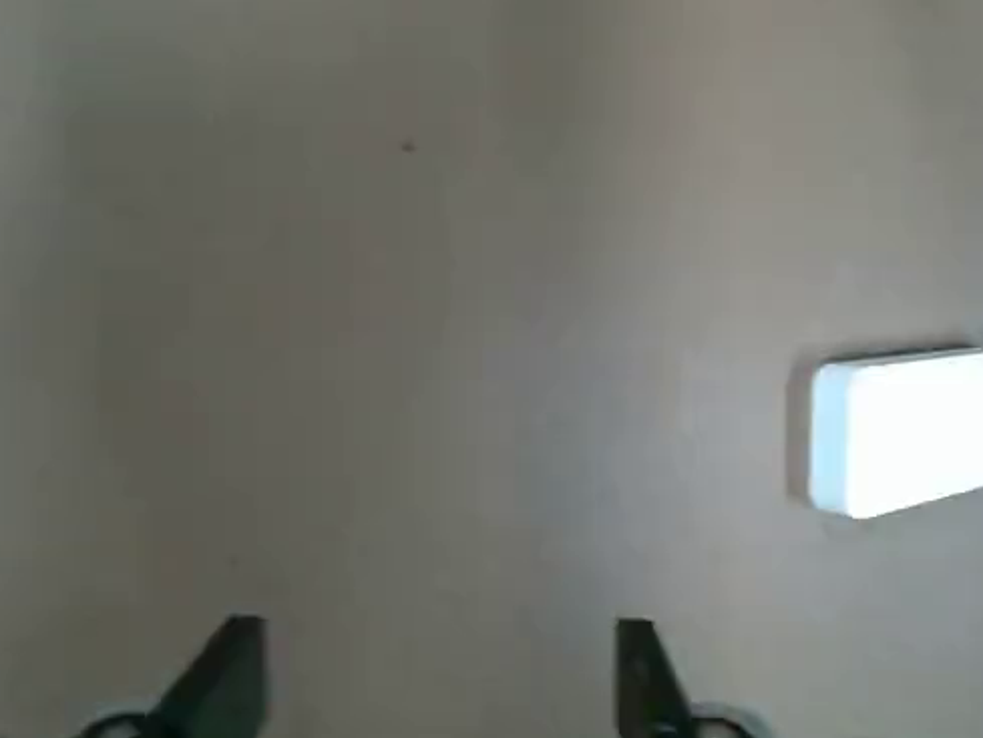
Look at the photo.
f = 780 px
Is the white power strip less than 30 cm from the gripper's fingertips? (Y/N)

N

